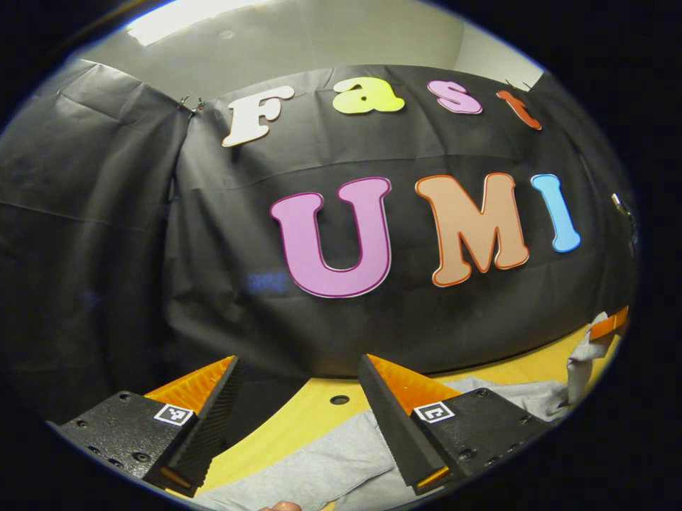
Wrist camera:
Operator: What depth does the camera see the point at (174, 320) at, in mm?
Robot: 534 mm.
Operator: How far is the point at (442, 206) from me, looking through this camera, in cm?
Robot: 53.0 cm.
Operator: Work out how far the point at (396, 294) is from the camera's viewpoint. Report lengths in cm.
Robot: 54.5 cm.
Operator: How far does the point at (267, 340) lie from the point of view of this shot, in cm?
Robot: 61.3 cm.
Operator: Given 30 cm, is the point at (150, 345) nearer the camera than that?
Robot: No.
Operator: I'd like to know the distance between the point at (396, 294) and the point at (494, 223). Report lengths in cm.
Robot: 34.7 cm.
